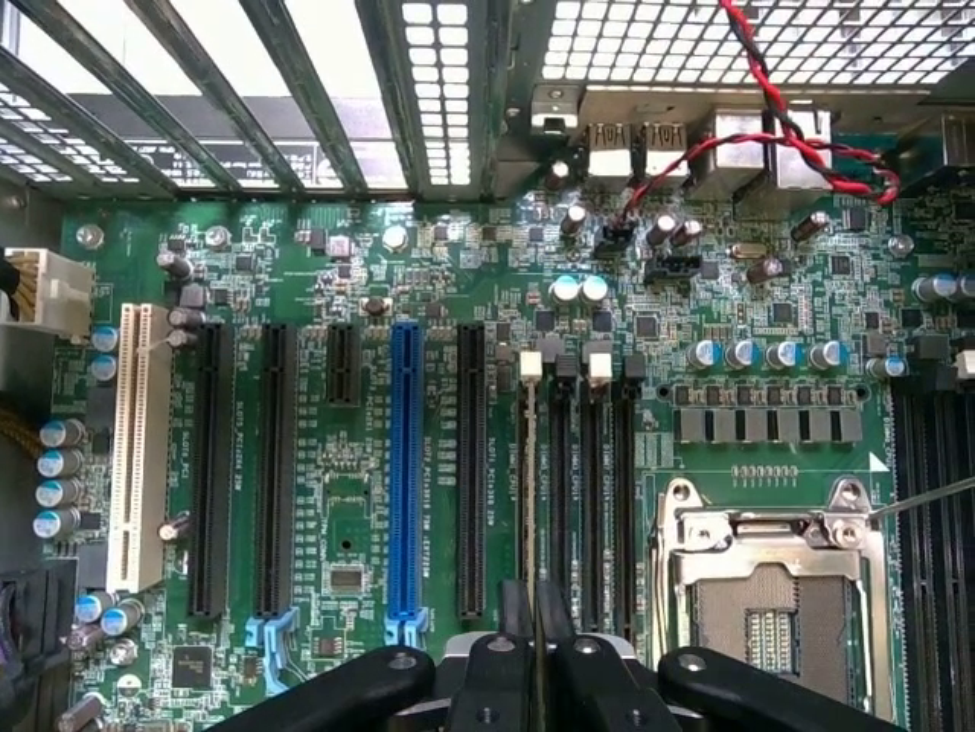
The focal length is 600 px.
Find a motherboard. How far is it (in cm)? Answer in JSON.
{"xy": [360, 415], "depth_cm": 19.5}
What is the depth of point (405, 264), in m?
0.20
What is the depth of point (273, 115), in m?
0.20
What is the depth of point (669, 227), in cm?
19.1
